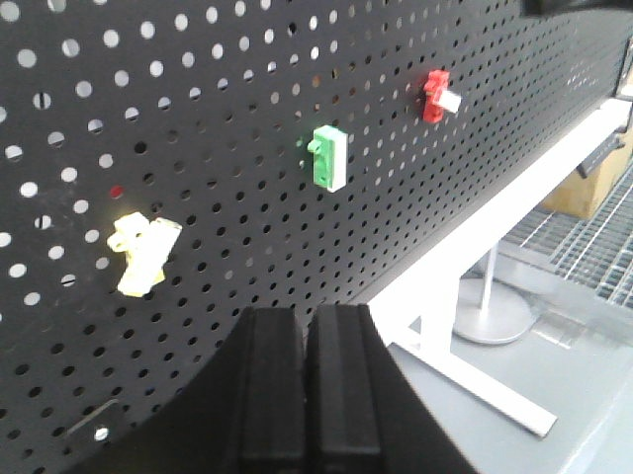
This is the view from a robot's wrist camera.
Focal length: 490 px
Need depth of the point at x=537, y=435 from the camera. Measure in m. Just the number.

1.198

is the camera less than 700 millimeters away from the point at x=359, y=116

yep

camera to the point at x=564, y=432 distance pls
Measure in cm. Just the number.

120.2

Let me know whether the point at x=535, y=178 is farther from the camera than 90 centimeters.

nope

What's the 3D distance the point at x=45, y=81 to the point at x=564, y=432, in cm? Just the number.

138.1

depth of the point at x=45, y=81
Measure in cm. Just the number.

18.7

